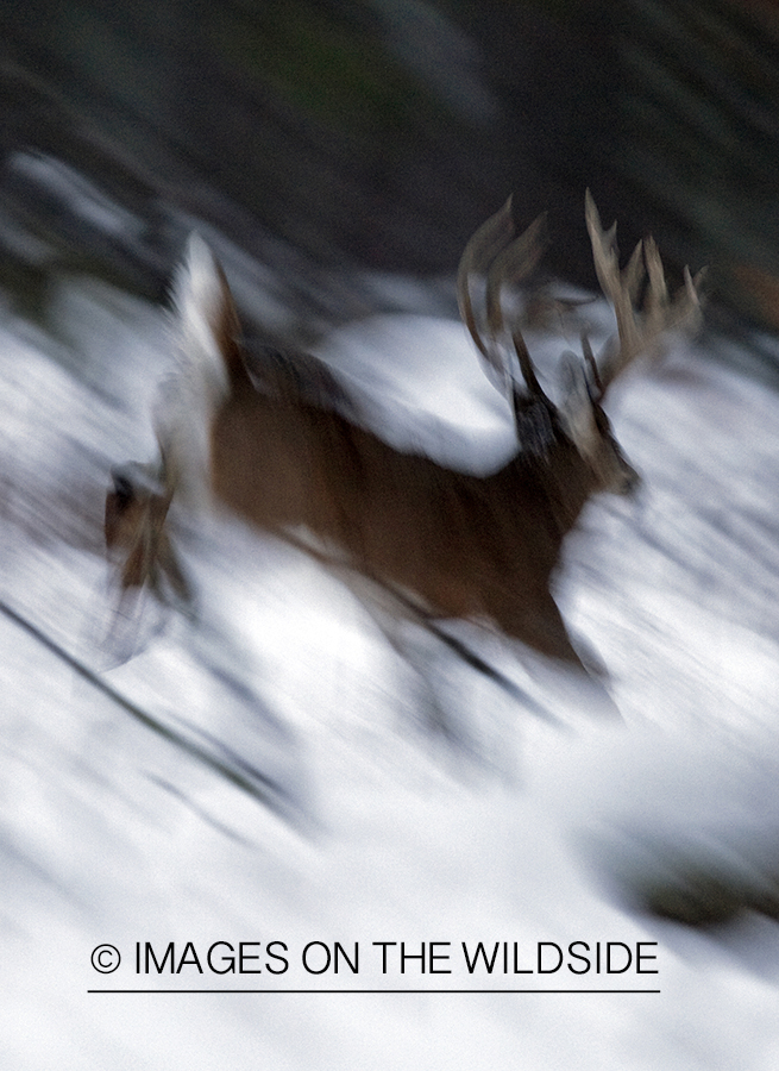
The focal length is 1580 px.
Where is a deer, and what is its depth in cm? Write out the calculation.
Position in the image: (385, 487)
Edges: (110, 496), (695, 320)
Apparent size = √((695 − 110)² + (496 − 320)²) = 611 px
Real size ≈ 135.0 cm
Distance = focal length × real size / apparent size = 1580 × 135.0 / 611 = 349.1 cm
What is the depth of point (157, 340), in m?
3.436
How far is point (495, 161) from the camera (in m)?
3.648
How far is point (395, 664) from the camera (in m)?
3.439
